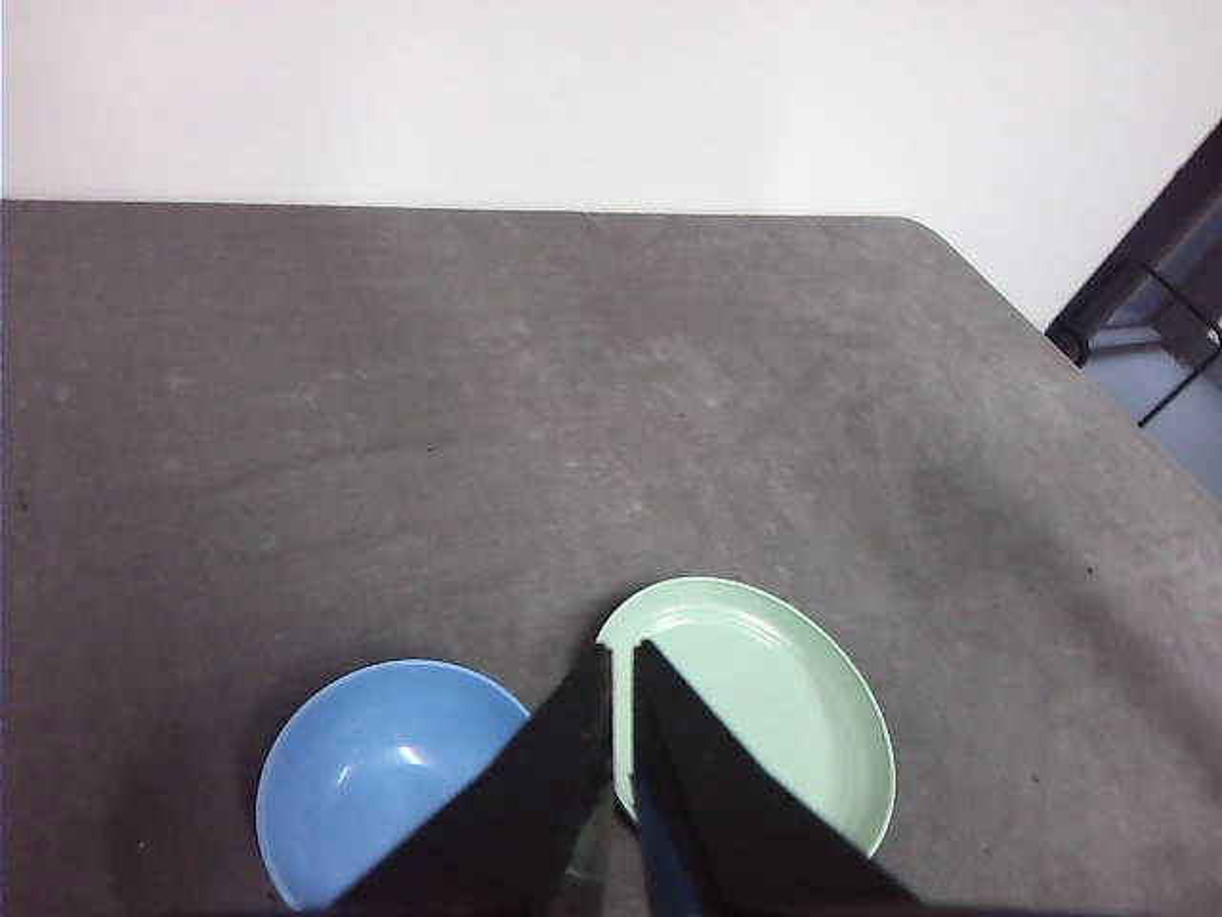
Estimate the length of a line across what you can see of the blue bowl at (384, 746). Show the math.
True span ≈ 12.7 cm
Opposite edges: (262, 852), (469, 670)
Span in the image = √((469 - 262)² + (852 - 670)²) = 276 px
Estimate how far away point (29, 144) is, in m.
0.603
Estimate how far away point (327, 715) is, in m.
0.422
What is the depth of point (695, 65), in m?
0.832
